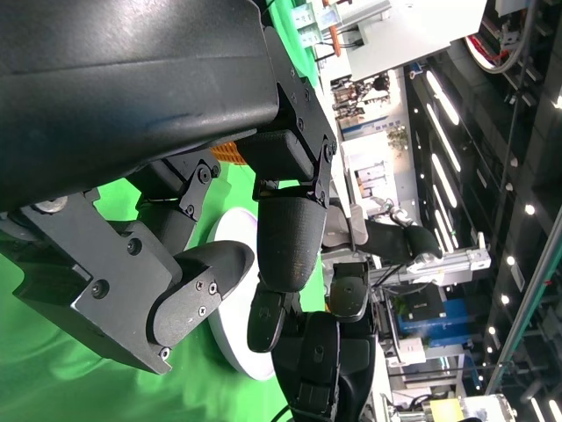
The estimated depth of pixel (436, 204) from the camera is five hundred seventy-six centimetres.
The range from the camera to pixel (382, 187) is five hundred fifty-four centimetres.
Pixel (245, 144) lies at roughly eleven centimetres from the camera.
